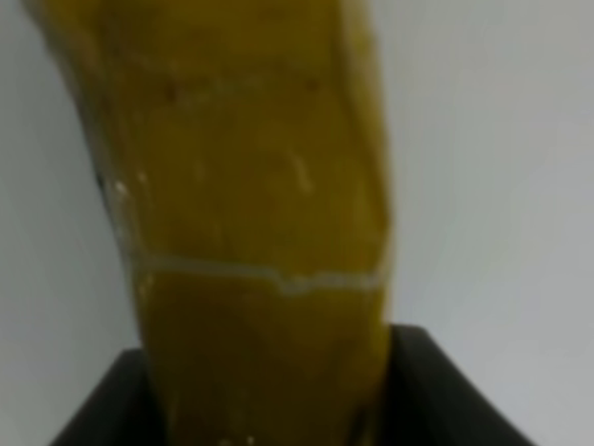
**Need depth of pixel (574, 147) from the camera. Roughly is fine.**
About 25 cm

**How far does pixel (553, 127) lie from the point of view of this shot? Roughly is fine.**
About 25 cm

**Okay, pixel (46, 343) versus pixel (565, 178): which one's closer to the camera?**
Pixel (565, 178)

**Tell me how far into the scene pixel (479, 350) sits, measured from the camera. Roughly is fine.**
About 28 cm

